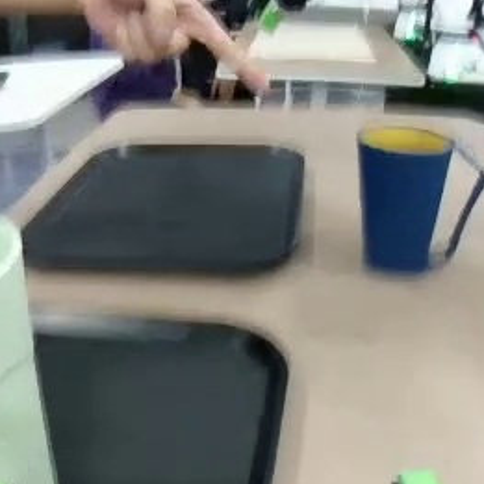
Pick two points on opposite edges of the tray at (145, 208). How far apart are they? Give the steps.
Physical size ≈ 26.1 cm
Edge pixels: (48, 204), (300, 212)
Size in pixels = √((300 − 48)² + (212 − 204)²) = 252 px
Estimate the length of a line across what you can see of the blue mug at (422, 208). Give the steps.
Physical size ≈ 11.8 cm
Edge pixels: (422, 130), (422, 271)
Size in pixels = 271 − 130 = 141 px
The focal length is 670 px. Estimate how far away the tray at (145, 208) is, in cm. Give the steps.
Distance from the camera = focal length × physical size ÷ size in pixels = 670 × 26.1 ÷ 252 = 69.4 cm
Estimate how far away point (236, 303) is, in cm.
52.1
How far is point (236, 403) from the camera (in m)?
0.41
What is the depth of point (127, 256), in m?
0.58
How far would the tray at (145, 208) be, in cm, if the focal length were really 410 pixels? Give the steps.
Distance from the camera = focal length × physical size ÷ size in pixels = 410 × 26.1 ÷ 252 = 42.5 cm
